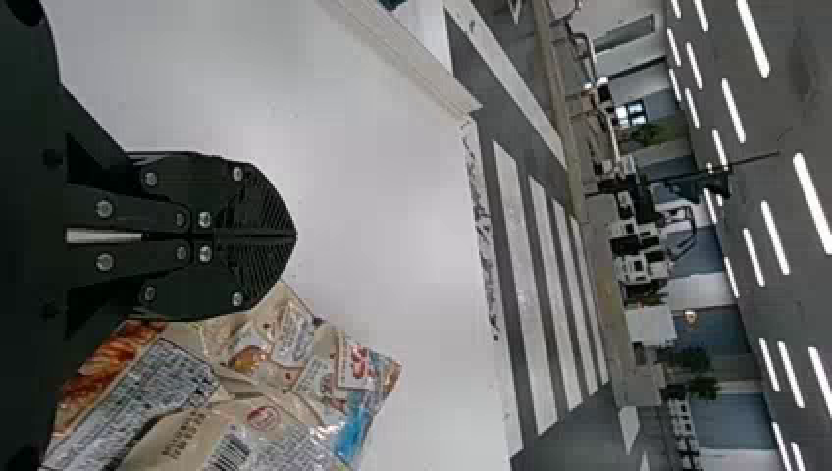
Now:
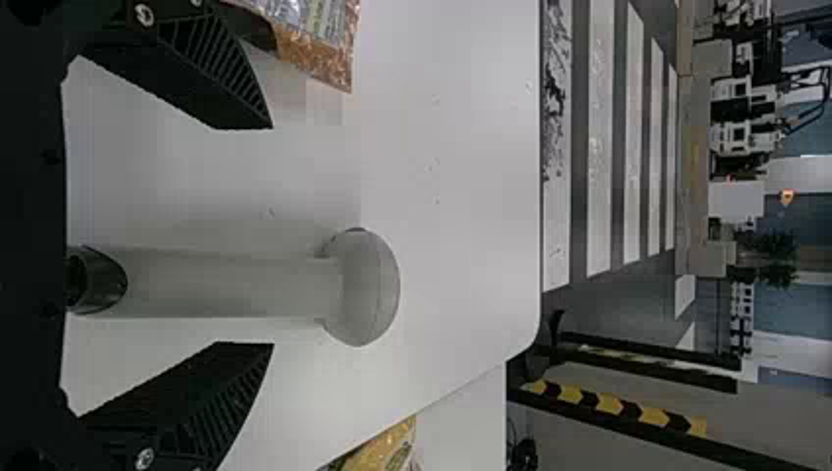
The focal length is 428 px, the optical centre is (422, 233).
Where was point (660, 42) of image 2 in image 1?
[559, 199]
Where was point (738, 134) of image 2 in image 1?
[638, 265]
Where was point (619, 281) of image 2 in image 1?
[569, 429]
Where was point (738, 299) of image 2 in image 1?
[677, 417]
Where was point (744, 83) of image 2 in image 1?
[631, 223]
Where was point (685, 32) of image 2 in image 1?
[577, 189]
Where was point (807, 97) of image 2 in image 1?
[680, 227]
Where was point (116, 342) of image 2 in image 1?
out of view
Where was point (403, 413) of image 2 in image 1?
out of view
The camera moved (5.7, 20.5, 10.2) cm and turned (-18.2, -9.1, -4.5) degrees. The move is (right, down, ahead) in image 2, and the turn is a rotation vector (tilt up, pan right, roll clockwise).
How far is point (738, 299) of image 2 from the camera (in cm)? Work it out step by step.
In image 1: (677, 417)
Lens distortion: small
Corrected for the turn = (677, 417) rotated by (18.2, 9.1, 4.5) degrees = (739, 304)
Disparity in y = 304 - 299 = 5 px, too small to triangulate
Depth by eye ≈ 1236.5 cm
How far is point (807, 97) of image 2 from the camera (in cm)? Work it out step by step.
In image 1: (680, 227)
Lens distortion: small
Corrected for the turn = (680, 227) rotated by (18.2, 9.1, 4.5) degrees = (807, 103)
Disparity in y = 103 - 97 = 6 px, too small to triangulate
Depth by eye ≈ 1058.1 cm
